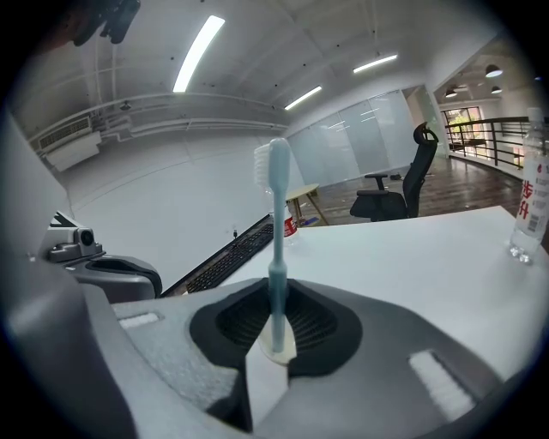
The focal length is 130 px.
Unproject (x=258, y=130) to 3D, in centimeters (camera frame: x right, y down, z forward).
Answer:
(-62.7, -261.1, 345.1)

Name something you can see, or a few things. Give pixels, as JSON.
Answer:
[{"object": "toothbrush", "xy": [276, 249]}]

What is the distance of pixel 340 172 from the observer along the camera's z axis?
3867mm

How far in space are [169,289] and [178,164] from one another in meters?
2.281

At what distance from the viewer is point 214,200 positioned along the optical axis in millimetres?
2483

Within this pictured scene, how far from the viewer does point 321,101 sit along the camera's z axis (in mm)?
3102

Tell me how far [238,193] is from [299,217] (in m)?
1.876

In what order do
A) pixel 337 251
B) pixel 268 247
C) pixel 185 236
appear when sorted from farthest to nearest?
pixel 185 236, pixel 268 247, pixel 337 251

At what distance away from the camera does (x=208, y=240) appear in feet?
7.669

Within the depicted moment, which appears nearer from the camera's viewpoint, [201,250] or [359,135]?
[201,250]

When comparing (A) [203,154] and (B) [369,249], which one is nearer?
(B) [369,249]

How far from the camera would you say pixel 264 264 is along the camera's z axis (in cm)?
33.9

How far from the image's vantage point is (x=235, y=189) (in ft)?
9.295

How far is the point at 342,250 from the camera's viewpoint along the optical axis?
26.9cm

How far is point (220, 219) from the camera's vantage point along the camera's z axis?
2.535 m

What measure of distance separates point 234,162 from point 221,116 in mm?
1165

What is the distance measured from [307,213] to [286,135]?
331.4 cm

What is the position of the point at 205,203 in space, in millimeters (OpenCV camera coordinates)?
(-1463, -265, 2341)
